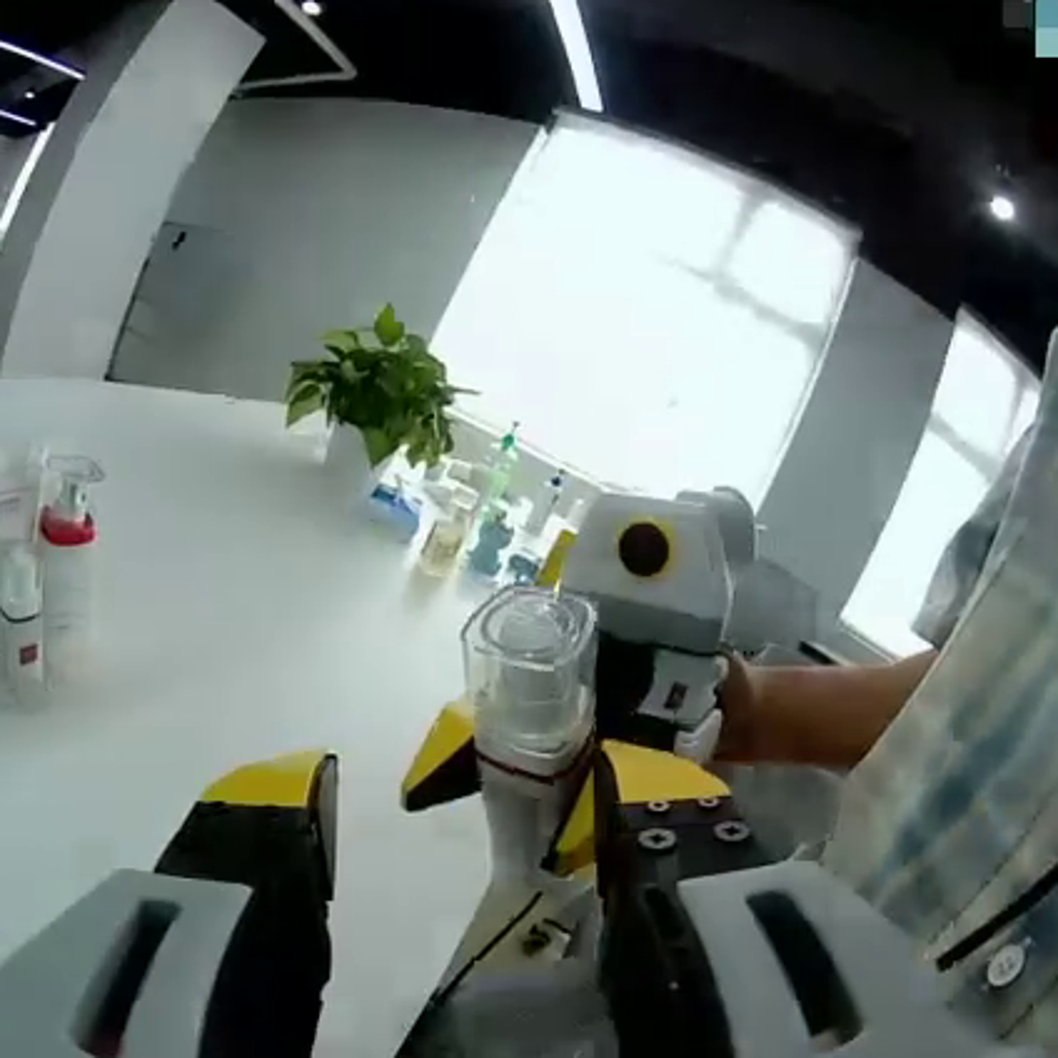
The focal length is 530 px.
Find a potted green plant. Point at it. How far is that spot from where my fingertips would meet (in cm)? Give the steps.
Where the fingertips would meet: pixel (447, 717), depth ~ 12.4 cm
Potted green plant: pixel (380, 388), depth ~ 101.4 cm
Ahead = object depth - fingertip depth = 101.4 - 12.4 = 89.0 cm
Right of the fingertips ~ -15.0 cm
Down from the fingertips ~ -30.0 cm
Distance = sqrt(ahead**2 + right**2 + down**2) = sqrt(89.0**2 + (-15.0)**2 + (-30.0)**2) = 95.1 cm
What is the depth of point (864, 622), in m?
1.91
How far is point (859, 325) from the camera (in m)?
1.87
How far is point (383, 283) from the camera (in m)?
2.53
